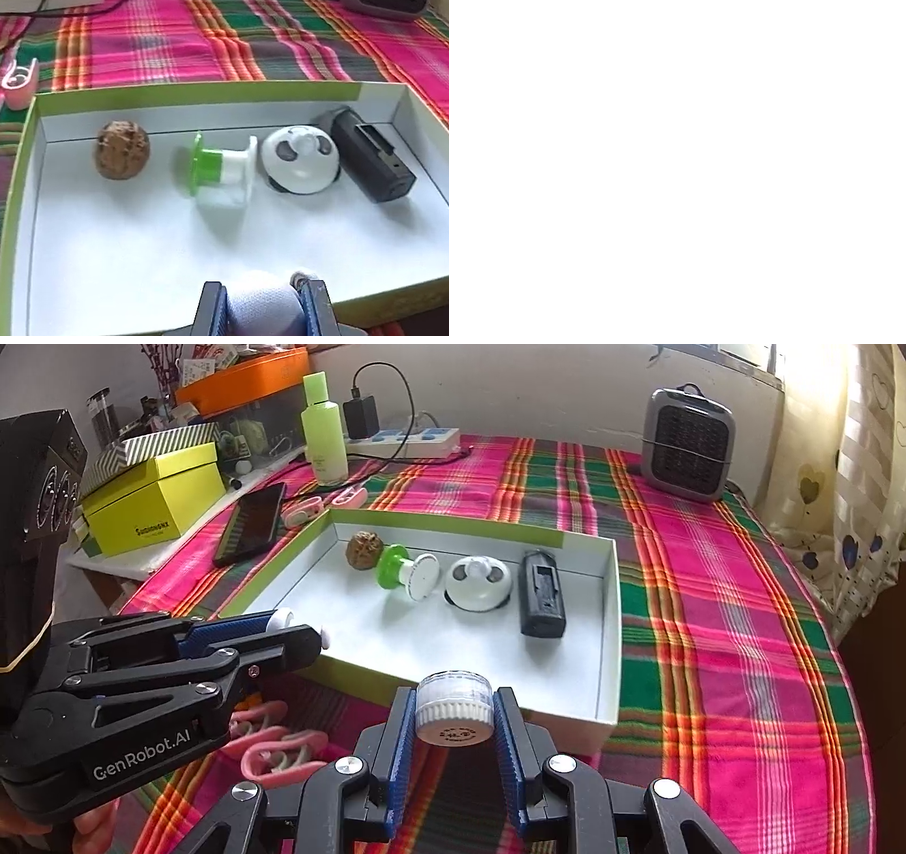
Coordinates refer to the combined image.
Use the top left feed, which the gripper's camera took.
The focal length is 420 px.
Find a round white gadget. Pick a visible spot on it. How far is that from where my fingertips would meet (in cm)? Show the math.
Where the fingertips would meet: pixel (261, 295), depth ≈ 13.1 cm
Round white gadget: pixel (301, 161), depth ≈ 22.4 cm
Forward = object depth - fingertip depth = 22.4 - 13.1 = 9.3 cm
Right of the fingertips ≈ 2.1 cm
Down from the fingertips ≈ -4.8 cm
Distance = sqrt(forward^2 + right^2 + down^2) = sqrt(9.3^2 + 2.1^2 + (-4.8)^2) = 10.7 cm
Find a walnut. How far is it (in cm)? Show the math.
Pixel: (121, 150)
Edge pixels: (122, 120), (122, 180)
Size in the image = 180 - 120 = 60 px
True size ≈ 3.0 cm
Depth = focal length * true size / size in the image = 420 * 3.0 / 60 = 21.0 cm
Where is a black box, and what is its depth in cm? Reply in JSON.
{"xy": [373, 154], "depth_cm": 23.3}
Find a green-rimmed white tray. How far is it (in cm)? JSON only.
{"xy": [12, 202], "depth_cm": 15.5}
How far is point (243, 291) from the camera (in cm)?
11.0
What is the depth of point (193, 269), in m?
0.186
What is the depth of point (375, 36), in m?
0.414
